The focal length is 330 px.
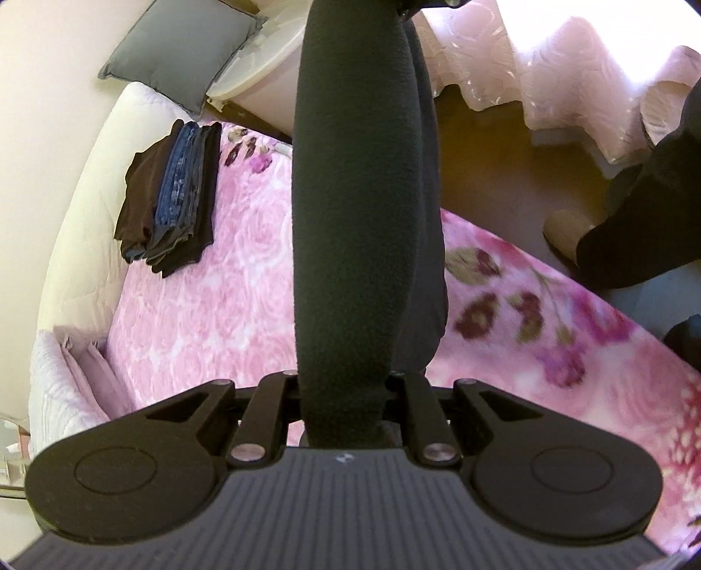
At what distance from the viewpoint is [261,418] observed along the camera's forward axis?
0.074 metres

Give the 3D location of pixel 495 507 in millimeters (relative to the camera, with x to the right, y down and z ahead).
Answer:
(27, 40, 43)

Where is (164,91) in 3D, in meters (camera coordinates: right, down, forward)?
(-0.586, -0.624, 0.792)

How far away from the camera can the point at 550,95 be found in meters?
0.637

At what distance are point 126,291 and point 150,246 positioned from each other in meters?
0.440

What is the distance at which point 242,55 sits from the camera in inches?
32.89

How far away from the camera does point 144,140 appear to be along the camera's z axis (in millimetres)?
784

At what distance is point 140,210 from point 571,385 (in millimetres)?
838

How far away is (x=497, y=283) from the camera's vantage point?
34.9 centimetres

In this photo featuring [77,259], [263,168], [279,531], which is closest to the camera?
[279,531]

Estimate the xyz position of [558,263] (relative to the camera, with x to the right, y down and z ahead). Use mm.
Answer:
(602, -58, 765)

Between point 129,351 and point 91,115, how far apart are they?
0.813m

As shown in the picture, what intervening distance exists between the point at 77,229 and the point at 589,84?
151.1 centimetres

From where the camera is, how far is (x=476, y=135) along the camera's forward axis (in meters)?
0.952

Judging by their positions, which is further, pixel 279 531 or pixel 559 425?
pixel 559 425

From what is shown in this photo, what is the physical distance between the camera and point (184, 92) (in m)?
0.834

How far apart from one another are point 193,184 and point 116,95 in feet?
1.980

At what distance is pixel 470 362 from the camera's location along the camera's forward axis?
1.135ft

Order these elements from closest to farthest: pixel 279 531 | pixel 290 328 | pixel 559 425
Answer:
pixel 279 531
pixel 559 425
pixel 290 328

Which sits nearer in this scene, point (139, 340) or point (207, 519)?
point (207, 519)

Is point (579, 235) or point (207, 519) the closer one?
point (207, 519)

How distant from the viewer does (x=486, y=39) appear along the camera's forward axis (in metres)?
0.613

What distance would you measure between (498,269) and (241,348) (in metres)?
0.442
